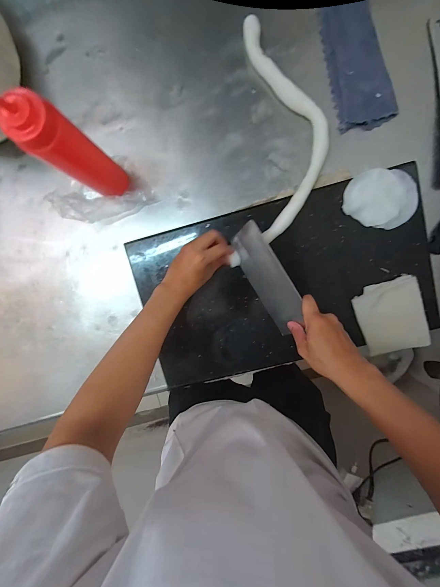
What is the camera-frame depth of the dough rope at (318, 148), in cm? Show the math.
Edges: (249, 15), (272, 241)
Physical size across the view ≈ 41.3 cm
Size in pixels = √((272 - 249)² + (241 - 15)²) = 227 px
Focal length ≈ 250 px
Depth = focal length · physical size / size in pixels = 250 · 41.3 / 227 = 45.5 cm
